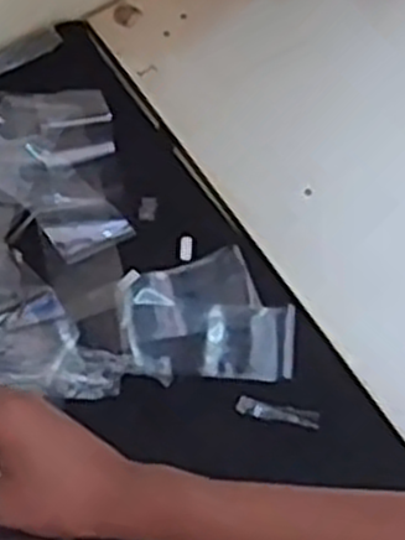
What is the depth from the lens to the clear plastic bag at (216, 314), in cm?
75.5
